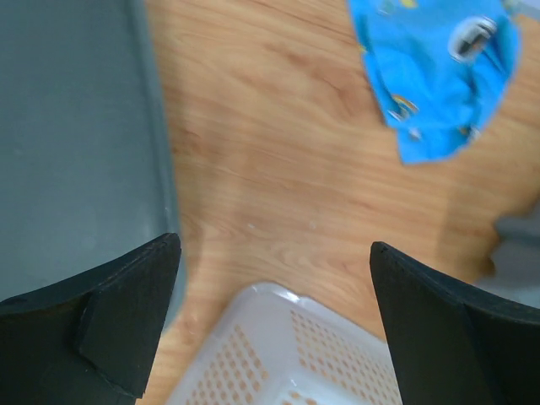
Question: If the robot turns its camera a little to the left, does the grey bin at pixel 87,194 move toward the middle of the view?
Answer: yes

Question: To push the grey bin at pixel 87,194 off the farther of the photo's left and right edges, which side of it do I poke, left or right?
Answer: left

